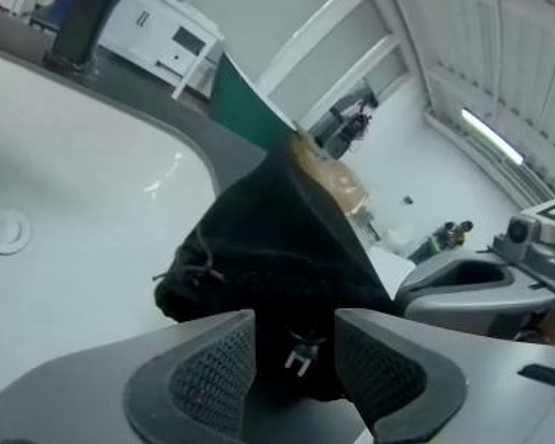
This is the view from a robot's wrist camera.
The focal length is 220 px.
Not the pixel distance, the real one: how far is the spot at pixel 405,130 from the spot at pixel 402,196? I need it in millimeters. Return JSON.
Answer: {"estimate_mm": 1460}
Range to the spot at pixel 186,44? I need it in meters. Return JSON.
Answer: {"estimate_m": 1.579}
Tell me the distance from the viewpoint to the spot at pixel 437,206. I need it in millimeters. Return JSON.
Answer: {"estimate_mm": 3760}
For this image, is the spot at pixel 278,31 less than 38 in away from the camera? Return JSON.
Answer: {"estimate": false}
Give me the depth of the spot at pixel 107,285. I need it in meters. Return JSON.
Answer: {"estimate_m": 0.148}
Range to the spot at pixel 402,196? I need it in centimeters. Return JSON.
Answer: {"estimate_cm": 431.3}
